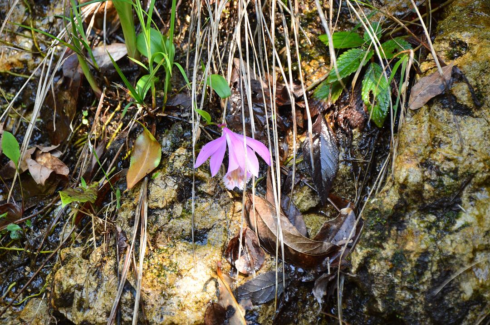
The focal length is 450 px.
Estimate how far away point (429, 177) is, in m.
0.32
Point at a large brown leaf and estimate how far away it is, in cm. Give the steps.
Position in the image: (289, 234)
Opposite edges: (245, 206), (320, 262)
Size in pixels = sqrt((320 - 245)**2 + (262 - 206)**2) = 94 px
Real size ~ 7.2 cm
Depth = focal length * real size / size in pixels = 450 * 7.2 / 94 = 34.5 cm
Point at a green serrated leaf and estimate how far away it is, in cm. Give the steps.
Position in the image: (375, 93)
Opposite edges: (373, 62), (379, 127)
Size in pixels = sqrt((379 - 373)**2 + (127 - 62)**2) = 65 px
Real size ~ 5.1 cm
Depth = focal length * real size / size in pixels = 450 * 5.1 / 65 = 35.3 cm
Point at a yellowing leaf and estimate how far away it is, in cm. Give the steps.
Position in the image: (143, 157)
Opposite edges: (129, 189), (152, 135)
Size in pixels = sqrt((152 - 129)**2 + (189 - 135)**2) = 59 px
Real size ~ 4.9 cm
Depth = focal length * real size / size in pixels = 450 * 4.9 / 59 = 37.4 cm
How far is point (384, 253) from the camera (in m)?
0.32
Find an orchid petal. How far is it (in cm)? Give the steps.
Position in the image: (257, 147)
Opposite edges: (233, 133), (270, 158)
Size in pixels = sqrt((270 - 233)**2 + (158 - 133)**2) = 45 px
Real size ~ 3.5 cm
Depth = focal length * real size / size in pixels = 450 * 3.5 / 45 = 35.0 cm
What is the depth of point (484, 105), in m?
0.32
